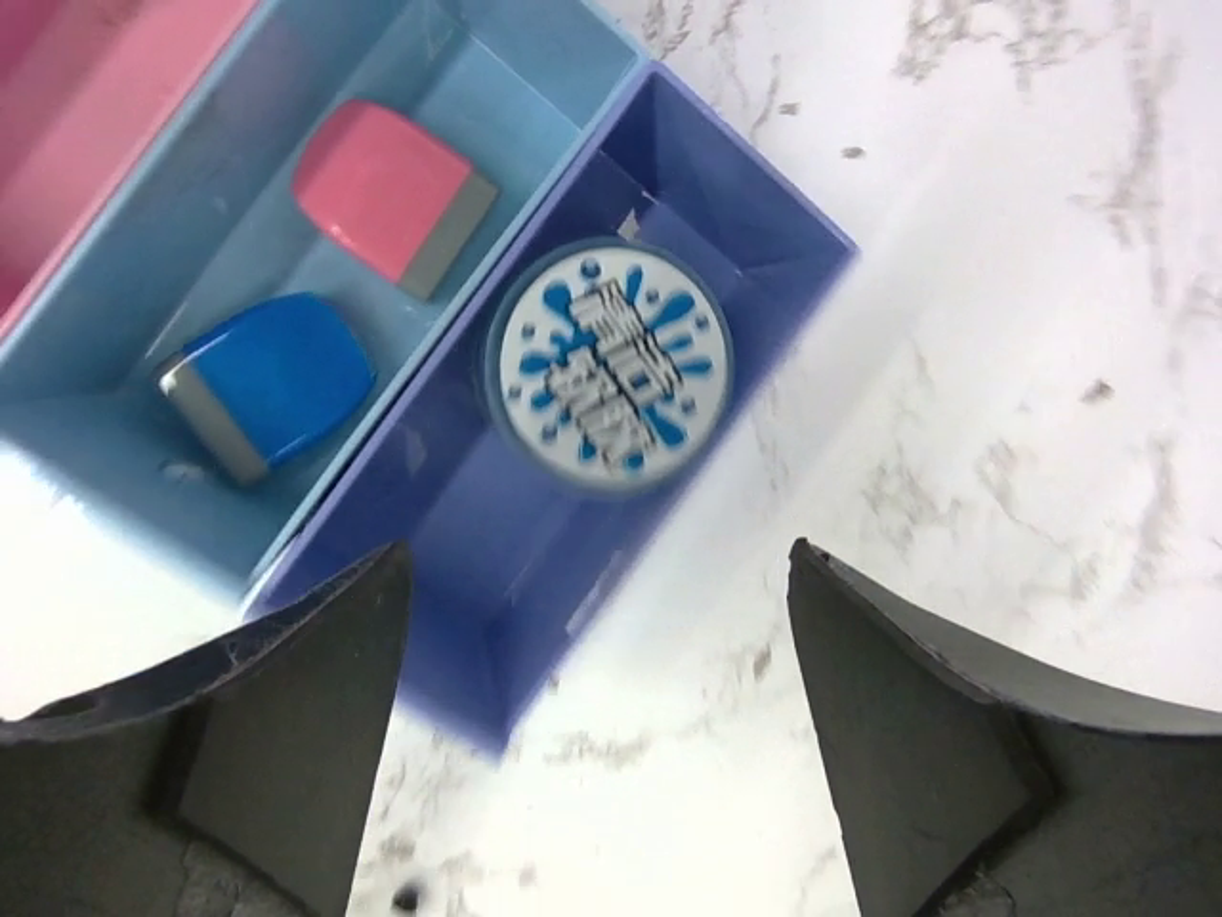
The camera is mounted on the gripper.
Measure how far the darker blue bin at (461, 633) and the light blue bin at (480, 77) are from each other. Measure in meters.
Around 0.181 m.
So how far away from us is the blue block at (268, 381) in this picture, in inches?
Roughly 8.6 in.
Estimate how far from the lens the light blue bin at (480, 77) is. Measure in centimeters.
Depth: 23.9 cm.
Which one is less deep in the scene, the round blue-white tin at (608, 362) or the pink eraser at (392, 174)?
The round blue-white tin is closer to the camera.
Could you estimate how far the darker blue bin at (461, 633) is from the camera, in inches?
Its depth is about 9.8 in.
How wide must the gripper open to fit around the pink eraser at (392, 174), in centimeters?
5.3 cm, roughly.
